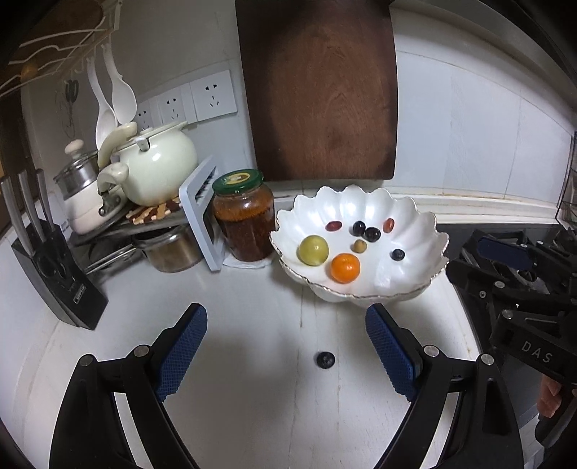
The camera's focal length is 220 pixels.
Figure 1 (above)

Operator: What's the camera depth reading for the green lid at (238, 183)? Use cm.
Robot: 31.8 centimeters
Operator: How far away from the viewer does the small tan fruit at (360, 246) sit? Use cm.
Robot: 35.8 centimeters
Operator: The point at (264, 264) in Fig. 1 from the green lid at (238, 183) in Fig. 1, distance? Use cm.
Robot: 14.6 centimeters
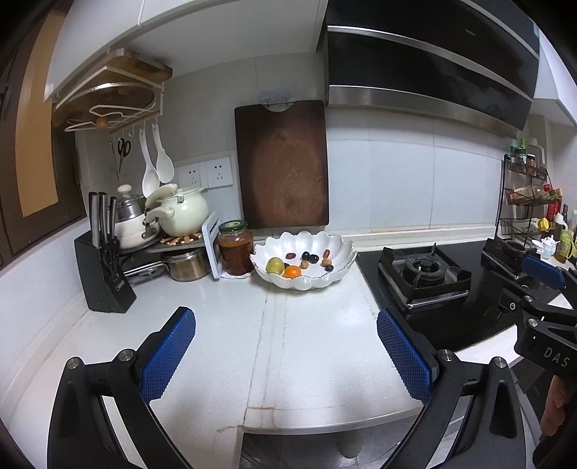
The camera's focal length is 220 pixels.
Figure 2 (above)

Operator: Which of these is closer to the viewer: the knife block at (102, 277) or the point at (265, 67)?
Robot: The knife block at (102, 277)
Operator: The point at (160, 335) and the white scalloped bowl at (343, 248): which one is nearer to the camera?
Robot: The point at (160, 335)
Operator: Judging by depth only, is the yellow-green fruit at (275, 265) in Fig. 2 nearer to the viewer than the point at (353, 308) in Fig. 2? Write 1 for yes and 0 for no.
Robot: 0
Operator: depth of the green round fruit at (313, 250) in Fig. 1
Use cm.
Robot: 33.7 centimeters
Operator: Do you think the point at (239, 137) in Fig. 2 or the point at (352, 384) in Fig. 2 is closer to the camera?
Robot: The point at (352, 384) in Fig. 2
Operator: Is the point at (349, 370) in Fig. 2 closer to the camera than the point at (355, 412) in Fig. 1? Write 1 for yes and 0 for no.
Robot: 0
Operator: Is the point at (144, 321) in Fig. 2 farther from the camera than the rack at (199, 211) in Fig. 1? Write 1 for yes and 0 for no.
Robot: 1
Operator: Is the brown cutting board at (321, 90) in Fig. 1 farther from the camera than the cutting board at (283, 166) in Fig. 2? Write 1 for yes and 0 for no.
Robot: 0
